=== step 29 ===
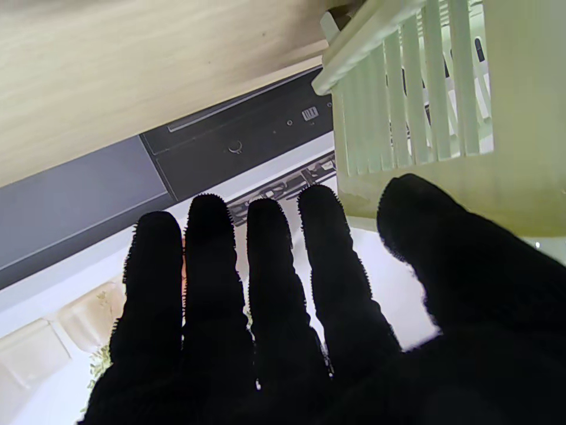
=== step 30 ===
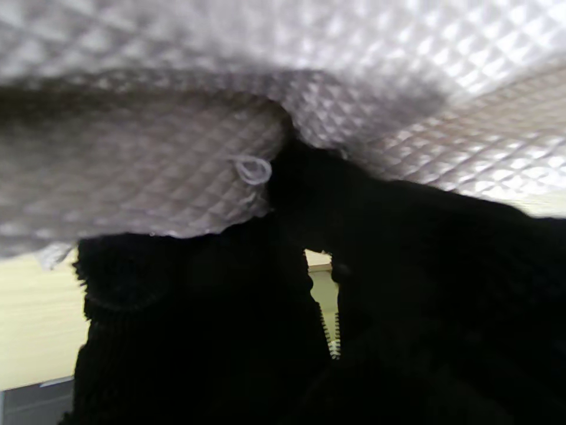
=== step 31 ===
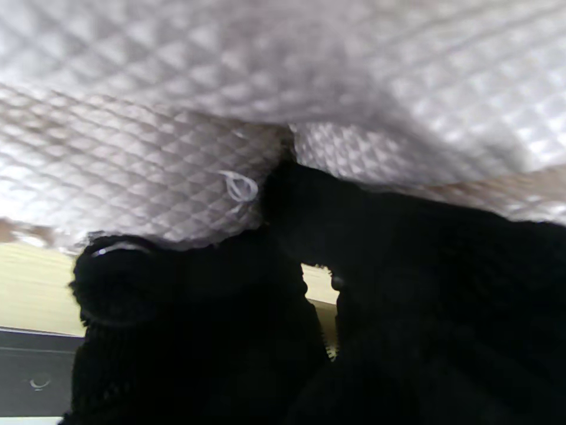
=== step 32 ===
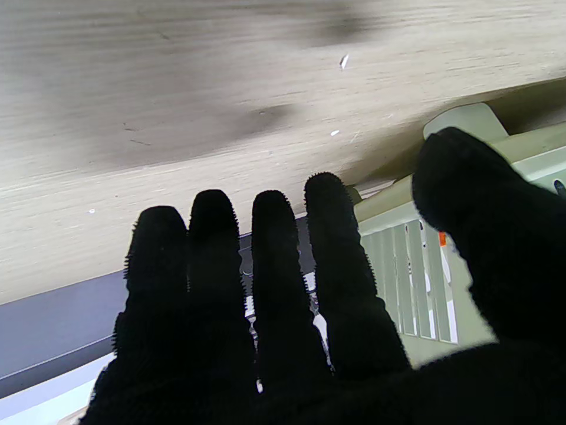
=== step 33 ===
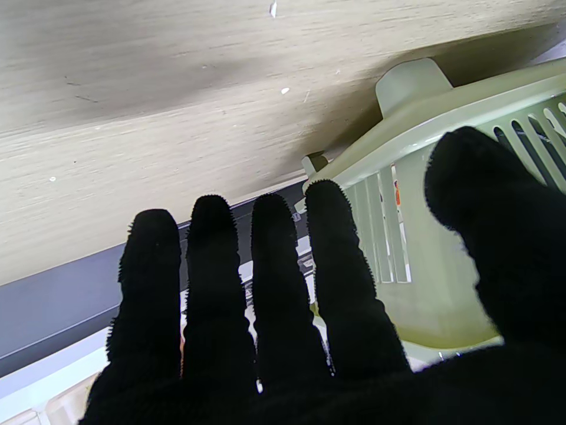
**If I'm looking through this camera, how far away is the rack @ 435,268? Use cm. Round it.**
23

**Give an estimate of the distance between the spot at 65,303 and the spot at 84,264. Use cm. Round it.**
7

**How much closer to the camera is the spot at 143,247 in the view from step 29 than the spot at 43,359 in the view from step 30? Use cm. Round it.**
18

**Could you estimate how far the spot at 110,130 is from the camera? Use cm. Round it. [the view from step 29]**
37

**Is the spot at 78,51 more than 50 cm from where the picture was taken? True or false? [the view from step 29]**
False.

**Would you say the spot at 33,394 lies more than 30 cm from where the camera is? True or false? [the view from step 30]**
True.

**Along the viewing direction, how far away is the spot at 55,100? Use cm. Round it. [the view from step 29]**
24

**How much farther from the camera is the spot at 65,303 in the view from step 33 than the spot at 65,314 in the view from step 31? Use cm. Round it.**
23

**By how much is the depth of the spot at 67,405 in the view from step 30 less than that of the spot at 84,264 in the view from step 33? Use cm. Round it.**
8

